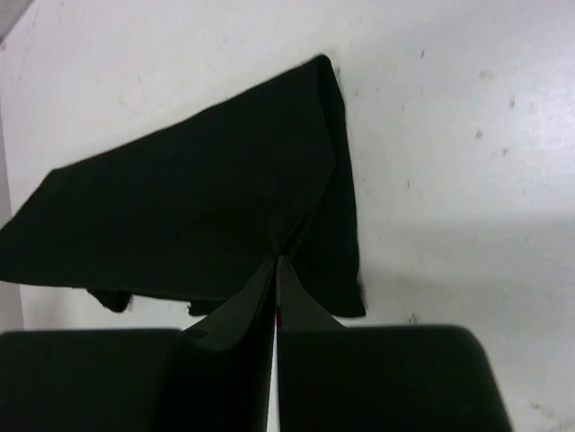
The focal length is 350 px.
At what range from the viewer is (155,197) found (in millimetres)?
326

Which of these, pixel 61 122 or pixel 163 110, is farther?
pixel 61 122

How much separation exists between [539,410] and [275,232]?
17.6 cm

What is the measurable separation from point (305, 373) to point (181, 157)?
0.30 metres

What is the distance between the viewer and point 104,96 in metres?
0.40

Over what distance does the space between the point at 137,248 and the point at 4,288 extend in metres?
0.54

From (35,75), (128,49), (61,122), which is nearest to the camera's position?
(128,49)

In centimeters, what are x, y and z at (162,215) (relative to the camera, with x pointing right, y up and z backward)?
(-11.5, 0.3, -32.0)

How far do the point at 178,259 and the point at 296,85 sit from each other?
17.3 centimetres

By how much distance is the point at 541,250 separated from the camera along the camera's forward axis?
0.546 ft

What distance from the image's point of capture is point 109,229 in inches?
14.00

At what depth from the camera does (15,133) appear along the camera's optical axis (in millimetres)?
597

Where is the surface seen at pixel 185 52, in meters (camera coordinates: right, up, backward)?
(-0.092, 0.148, -0.313)

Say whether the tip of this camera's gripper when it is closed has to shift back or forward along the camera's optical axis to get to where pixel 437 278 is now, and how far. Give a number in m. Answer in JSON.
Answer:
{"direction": "forward", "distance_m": 0.047}

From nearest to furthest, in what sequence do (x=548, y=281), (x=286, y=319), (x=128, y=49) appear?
1. (x=286, y=319)
2. (x=548, y=281)
3. (x=128, y=49)

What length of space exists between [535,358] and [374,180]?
0.403ft

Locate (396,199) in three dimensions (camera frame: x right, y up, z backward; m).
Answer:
(0.063, 0.012, -0.207)

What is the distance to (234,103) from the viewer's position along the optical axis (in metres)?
0.28

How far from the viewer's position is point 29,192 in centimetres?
57.5

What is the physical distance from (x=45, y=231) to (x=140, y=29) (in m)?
0.24

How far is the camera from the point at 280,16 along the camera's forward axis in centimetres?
24.8

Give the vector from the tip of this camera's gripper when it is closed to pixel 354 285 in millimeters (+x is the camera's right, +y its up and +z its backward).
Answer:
(46, -23, -75)

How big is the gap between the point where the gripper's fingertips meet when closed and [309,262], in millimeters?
89

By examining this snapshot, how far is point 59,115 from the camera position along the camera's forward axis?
48.3 cm

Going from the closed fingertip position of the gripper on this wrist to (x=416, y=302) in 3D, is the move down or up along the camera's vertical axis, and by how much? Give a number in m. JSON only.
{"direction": "down", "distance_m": 0.029}

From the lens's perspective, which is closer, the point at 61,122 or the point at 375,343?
the point at 375,343

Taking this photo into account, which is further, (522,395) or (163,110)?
(163,110)
